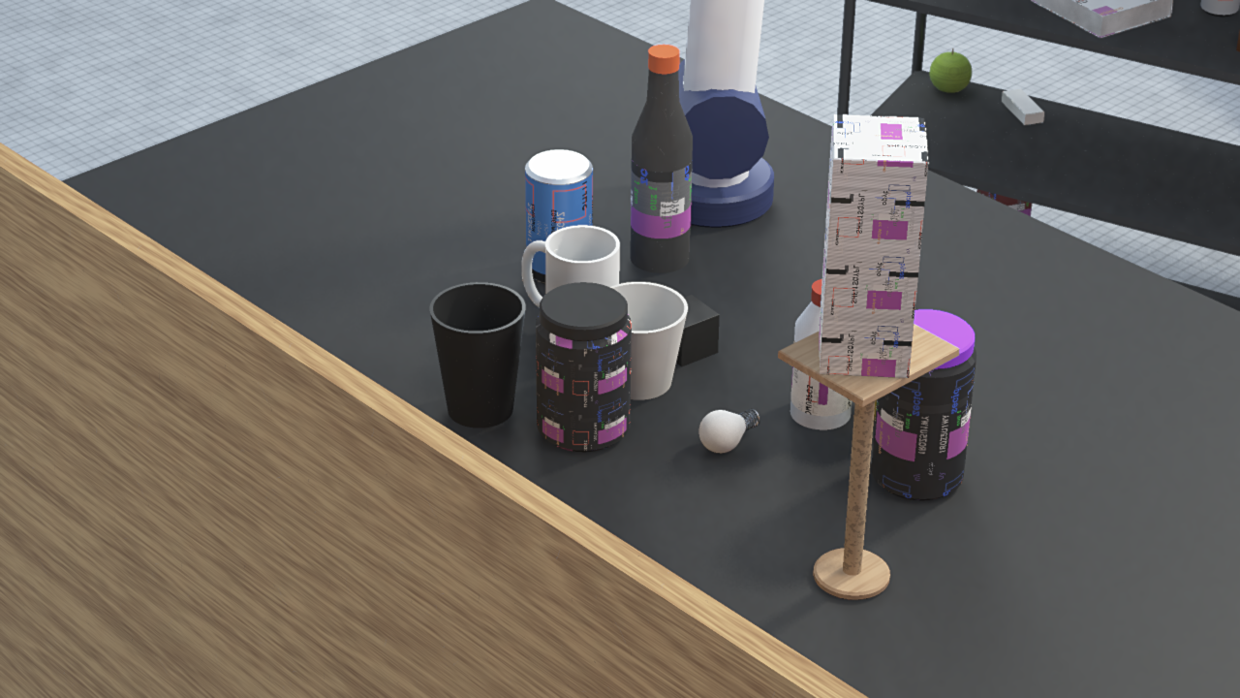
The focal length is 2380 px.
Tell me the distance from the viewpoint to the jar at (927, 420). No need to be exact.
2.0 meters
Depth of point (877, 334) from the viewer? No need to be exact.
1.8 meters
Is the cup at (479, 350) or is the box at (872, 244) the farther one from the camera?
the cup
camera to the bulb at (726, 428) distance pls
No need to be exact.
2.1 meters
What depth would a depth sensor at the camera report for point (1144, 51)? No need to be exact.
3.3 meters
